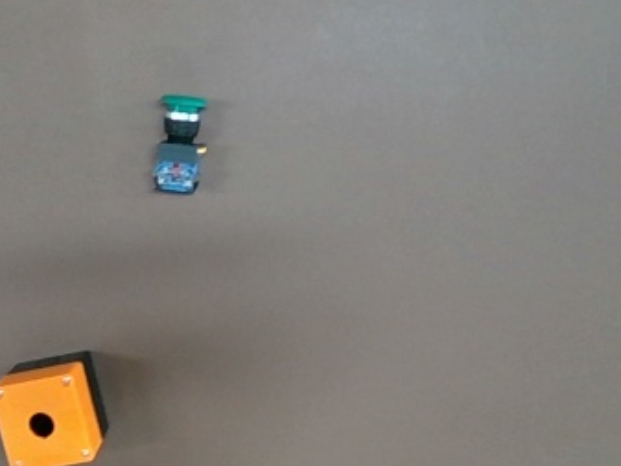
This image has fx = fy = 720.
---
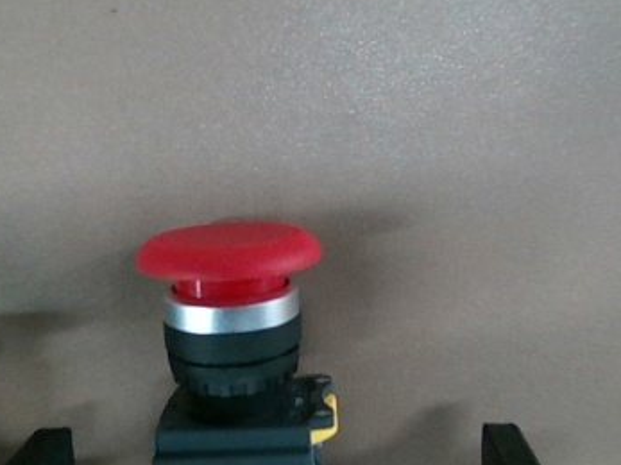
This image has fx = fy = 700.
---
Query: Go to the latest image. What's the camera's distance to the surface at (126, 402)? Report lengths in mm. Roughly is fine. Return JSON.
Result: {"answer_mm": 173}
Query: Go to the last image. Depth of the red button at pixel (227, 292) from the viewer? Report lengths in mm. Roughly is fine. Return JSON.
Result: {"answer_mm": 147}
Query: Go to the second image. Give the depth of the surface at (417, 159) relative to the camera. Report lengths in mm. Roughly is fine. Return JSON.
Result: {"answer_mm": 165}
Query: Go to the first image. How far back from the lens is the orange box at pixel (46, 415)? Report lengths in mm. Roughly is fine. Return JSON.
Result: {"answer_mm": 579}
